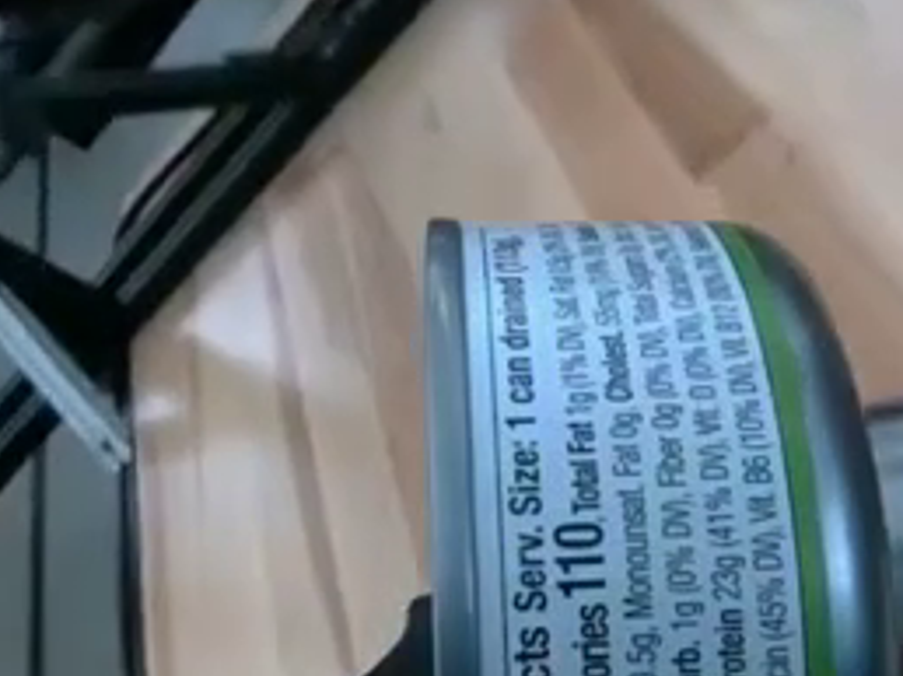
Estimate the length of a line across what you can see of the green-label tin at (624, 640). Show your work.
Real span ~ 3.2 cm
Endpoints: (438, 647), (885, 632)
Span in pixels = sqrt((885 - 438)**2 + (647 - 632)**2) = 447 px
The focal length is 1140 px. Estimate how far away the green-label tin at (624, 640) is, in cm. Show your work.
Depth = focal length * real span / span in pixels = 1140 * 3.2 / 447 = 8.2 cm
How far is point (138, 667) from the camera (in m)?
0.575
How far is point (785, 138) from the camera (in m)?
0.411
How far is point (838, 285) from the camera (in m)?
0.368
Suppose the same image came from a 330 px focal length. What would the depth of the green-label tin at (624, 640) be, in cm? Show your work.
Depth = focal length * real span / span in pixels = 330 * 3.2 / 447 = 2.4 cm
